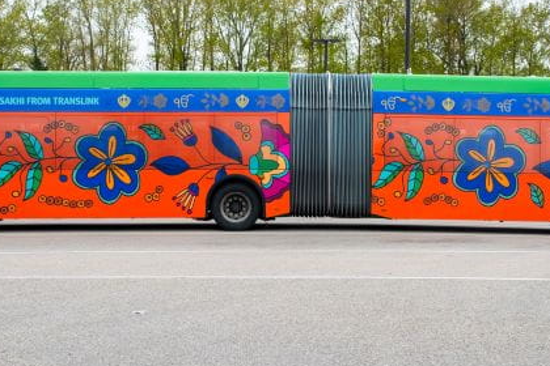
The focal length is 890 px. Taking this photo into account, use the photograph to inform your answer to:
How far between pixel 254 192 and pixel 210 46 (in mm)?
33955

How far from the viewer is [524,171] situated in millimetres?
17638

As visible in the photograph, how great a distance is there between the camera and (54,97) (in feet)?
57.5

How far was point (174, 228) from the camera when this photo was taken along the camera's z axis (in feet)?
60.0

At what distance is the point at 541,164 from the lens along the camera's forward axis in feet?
57.8

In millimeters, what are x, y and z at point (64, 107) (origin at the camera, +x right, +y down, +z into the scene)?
(-4157, -1495, 17506)

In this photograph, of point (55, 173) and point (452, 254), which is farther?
point (55, 173)

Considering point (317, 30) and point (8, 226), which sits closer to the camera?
point (8, 226)

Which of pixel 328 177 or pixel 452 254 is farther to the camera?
pixel 328 177

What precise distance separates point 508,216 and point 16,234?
9490 mm

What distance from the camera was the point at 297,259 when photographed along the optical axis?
12.2 metres

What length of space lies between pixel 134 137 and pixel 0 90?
9.19ft

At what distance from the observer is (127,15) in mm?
51354

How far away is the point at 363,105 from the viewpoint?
59.4ft

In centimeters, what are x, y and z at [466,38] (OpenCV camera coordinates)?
(1007, -760, 4616)

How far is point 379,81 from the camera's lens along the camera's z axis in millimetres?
18204

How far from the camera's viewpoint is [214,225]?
1935 cm

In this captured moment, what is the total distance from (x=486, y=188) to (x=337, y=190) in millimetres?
2967

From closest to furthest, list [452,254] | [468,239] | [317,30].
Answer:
[452,254] → [468,239] → [317,30]

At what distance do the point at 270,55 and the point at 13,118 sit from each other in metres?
34.3

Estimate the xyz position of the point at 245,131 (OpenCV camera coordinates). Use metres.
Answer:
(-0.59, -1.04, 17.68)

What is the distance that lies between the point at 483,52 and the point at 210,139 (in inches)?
1258

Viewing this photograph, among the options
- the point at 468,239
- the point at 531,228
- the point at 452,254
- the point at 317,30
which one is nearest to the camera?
the point at 452,254
